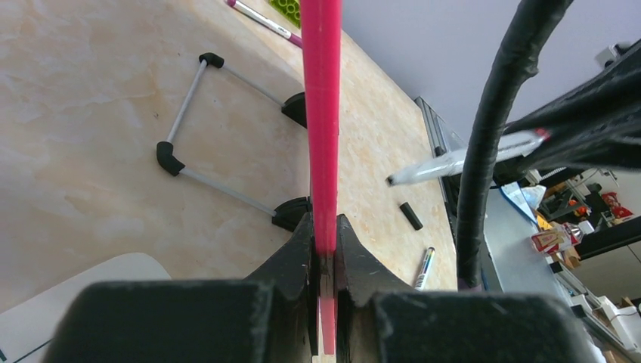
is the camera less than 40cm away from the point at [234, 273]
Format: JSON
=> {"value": true}
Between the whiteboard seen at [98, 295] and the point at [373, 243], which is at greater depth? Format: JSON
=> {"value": "point at [373, 243]"}
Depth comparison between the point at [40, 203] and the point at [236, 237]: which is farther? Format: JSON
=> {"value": "point at [236, 237]"}
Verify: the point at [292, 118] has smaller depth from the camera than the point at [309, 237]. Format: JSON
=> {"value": false}
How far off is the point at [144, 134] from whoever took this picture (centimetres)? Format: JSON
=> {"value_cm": 23.0}
